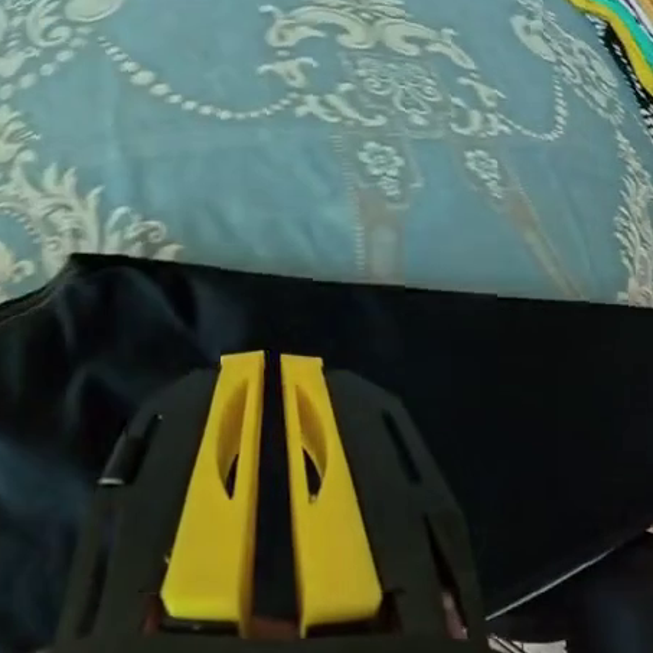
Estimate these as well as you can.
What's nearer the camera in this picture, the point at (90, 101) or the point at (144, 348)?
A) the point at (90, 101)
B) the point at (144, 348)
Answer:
B)
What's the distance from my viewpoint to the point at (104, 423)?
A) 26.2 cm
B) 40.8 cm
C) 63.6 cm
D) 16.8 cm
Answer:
A)
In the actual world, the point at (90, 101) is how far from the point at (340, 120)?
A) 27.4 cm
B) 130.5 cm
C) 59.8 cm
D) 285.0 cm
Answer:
A)
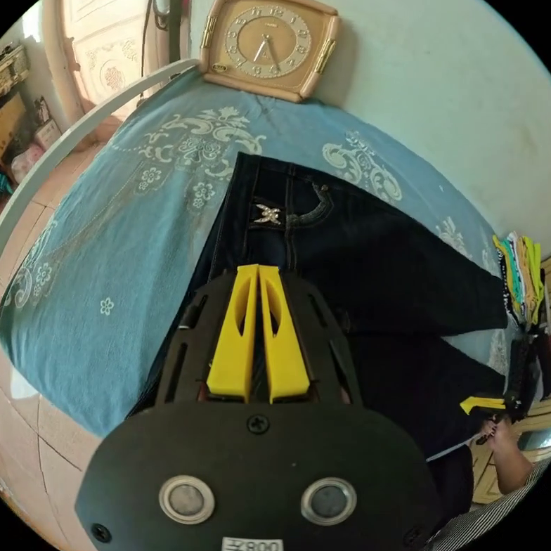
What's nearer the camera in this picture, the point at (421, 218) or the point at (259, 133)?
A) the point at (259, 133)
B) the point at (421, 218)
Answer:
A)
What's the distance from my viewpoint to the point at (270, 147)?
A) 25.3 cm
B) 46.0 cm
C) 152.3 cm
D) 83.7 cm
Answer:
B)
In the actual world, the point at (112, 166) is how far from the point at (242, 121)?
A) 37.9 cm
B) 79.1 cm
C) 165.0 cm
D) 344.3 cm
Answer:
A)
